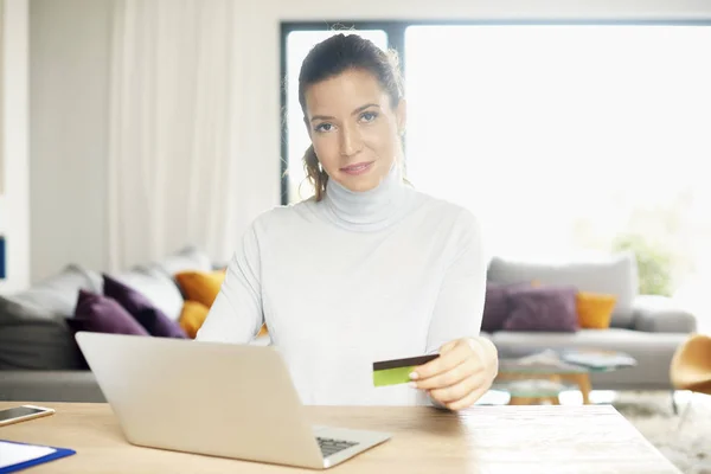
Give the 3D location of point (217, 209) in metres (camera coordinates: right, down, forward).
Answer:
(-0.97, -0.20, 5.89)

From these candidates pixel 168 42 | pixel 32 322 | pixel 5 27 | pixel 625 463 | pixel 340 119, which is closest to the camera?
pixel 625 463

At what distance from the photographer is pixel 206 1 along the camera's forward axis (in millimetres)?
5863

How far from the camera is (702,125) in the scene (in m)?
6.56

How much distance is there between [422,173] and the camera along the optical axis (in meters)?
6.24

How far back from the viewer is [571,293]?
202 inches

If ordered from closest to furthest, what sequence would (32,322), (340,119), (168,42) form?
(340,119), (32,322), (168,42)

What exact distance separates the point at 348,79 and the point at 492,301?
3789 mm

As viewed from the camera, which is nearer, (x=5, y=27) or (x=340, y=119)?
(x=340, y=119)

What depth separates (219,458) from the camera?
1.07 meters

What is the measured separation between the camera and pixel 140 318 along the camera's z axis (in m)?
3.15

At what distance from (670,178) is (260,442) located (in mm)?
6634

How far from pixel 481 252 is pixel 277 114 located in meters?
4.55

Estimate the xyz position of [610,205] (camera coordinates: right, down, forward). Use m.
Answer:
(2.21, -0.27, 7.24)

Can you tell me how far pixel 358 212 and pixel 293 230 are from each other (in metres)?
0.14

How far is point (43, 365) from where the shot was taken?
2.63 meters

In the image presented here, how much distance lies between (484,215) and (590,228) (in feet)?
4.01

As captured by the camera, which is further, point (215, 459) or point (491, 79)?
point (491, 79)

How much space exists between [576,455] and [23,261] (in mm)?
4574

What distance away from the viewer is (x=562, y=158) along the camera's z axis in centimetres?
669

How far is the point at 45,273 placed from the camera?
601 cm

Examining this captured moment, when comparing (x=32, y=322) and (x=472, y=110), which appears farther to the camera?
(x=472, y=110)

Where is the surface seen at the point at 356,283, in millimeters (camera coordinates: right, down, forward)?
(1, 89, 1593)
